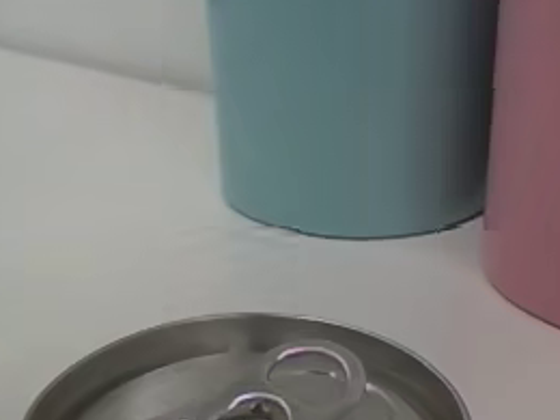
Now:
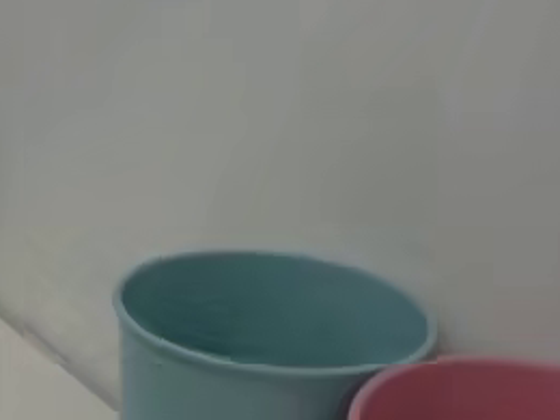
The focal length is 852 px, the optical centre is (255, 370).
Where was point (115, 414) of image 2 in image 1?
[153, 85]
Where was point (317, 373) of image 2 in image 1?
out of view
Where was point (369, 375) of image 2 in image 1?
out of view
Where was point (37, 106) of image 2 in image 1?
out of view
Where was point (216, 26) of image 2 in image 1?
out of view
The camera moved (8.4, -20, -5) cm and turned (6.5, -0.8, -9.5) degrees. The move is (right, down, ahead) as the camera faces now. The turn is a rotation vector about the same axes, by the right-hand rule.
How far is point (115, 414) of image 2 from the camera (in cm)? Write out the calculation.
In image 1: (153, 85)
Lens distortion: small
Without the rotation = (153, 85) rotated by (-6.5, 0.8, 9.5) degrees = (207, 177)
Disparity in y = 177 − 414 = -237 px
Pixels from centre = 177 − 370 = -193 px
Depth = (focal length × move down − pixels from centre × move ahead) ÷ disparity = (852 × (-20) − (-193) × (-5)) ÷ (-237) = (-17040 − 965) ÷ (-237) = -18005 ÷ (-237) = 76.0 cm
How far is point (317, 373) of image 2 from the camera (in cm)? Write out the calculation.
In image 1: out of view, so can't triangulate
Depth by eye ≈ 36.0 cm
